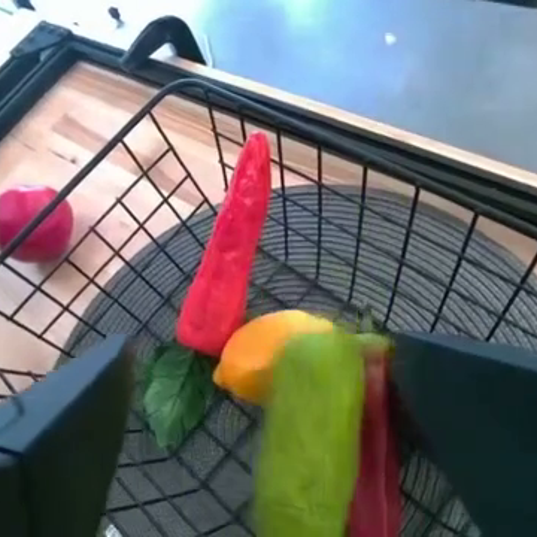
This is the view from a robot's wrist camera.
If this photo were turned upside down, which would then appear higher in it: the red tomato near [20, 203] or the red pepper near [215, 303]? the red pepper
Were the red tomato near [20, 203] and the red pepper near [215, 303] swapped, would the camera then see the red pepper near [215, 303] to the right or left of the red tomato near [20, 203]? left
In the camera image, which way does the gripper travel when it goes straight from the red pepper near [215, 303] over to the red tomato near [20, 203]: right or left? left
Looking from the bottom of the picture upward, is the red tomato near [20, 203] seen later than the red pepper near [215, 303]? yes
